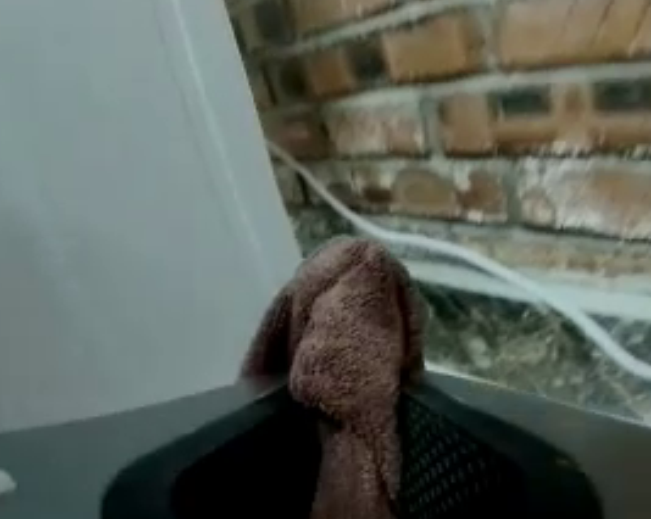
Input: Give me the depth of the cloth at <354, 305>. [centimeters] A rough figure will do.
Output: 10 centimetres.
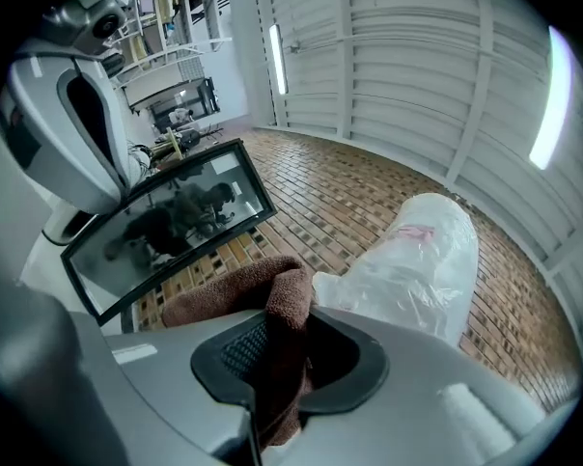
Input: Give me the depth of the brown cloth at <240, 290>. [centimeters] A rough figure will do.
Output: 11 centimetres.
